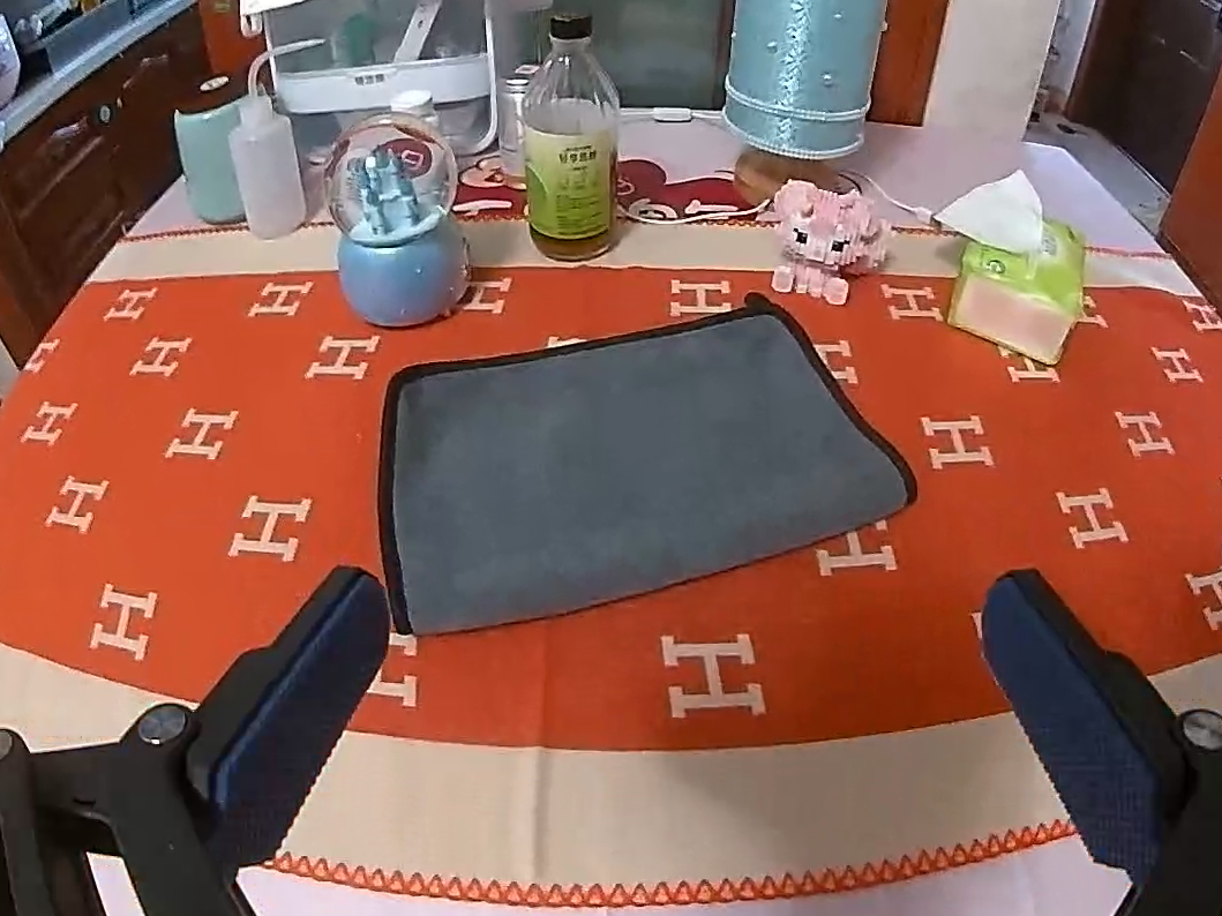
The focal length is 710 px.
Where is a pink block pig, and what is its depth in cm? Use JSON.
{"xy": [832, 234], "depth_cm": 52.2}
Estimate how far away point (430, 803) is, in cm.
27.2
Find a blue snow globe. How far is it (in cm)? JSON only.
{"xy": [403, 261], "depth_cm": 46.6}
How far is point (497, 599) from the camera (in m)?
0.334
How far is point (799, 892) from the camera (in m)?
0.254
